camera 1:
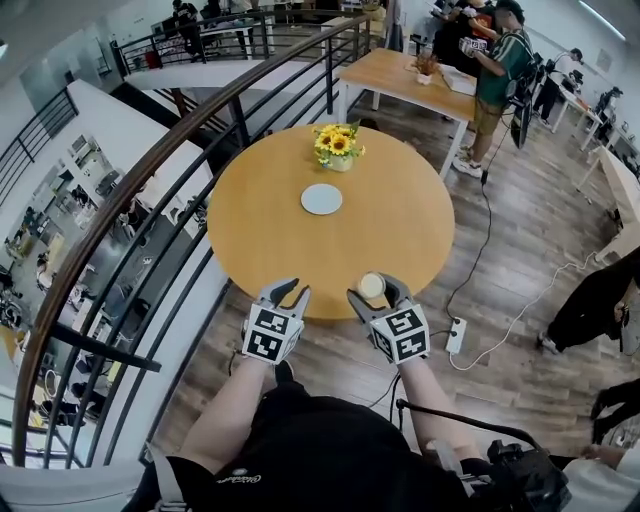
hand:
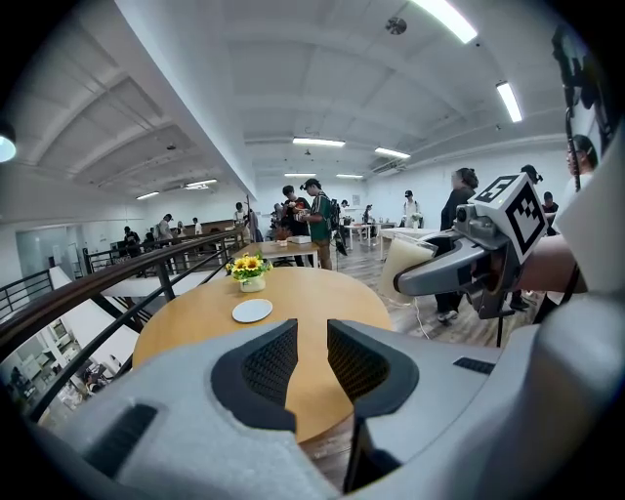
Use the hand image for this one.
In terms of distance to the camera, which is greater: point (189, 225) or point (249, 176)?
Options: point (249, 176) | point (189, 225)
point (189, 225)
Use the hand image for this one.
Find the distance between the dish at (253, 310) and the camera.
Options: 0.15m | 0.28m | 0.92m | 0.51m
0.51m
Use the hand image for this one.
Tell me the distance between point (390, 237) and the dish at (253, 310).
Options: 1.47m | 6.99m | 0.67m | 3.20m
3.20m
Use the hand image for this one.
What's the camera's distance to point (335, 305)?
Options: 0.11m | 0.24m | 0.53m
0.53m
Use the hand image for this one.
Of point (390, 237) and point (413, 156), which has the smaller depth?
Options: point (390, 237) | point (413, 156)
point (390, 237)
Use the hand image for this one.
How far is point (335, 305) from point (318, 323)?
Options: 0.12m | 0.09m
0.12m
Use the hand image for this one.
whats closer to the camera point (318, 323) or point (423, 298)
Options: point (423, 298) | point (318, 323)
point (318, 323)
